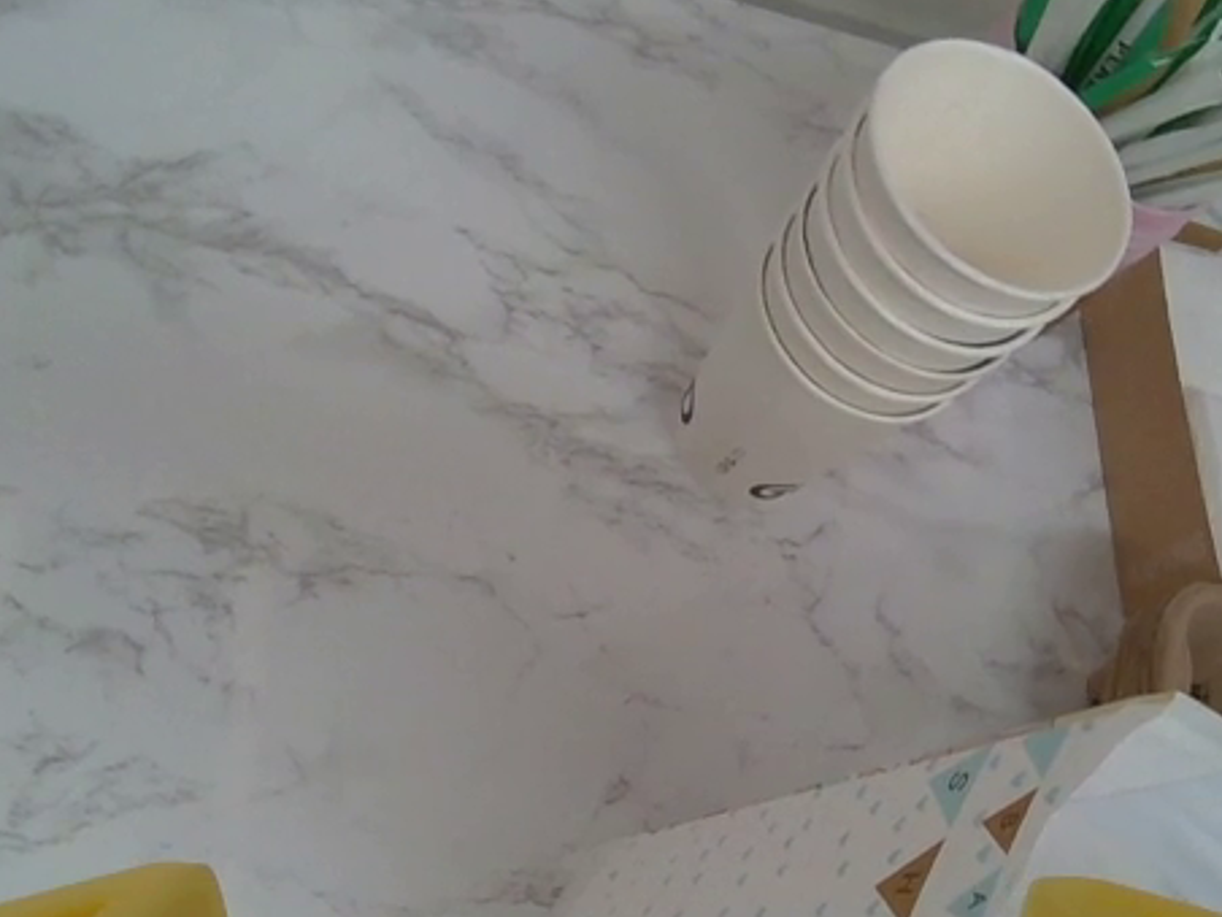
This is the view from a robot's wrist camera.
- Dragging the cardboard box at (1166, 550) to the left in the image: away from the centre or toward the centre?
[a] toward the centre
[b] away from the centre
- a
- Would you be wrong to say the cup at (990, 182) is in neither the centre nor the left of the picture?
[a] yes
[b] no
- b
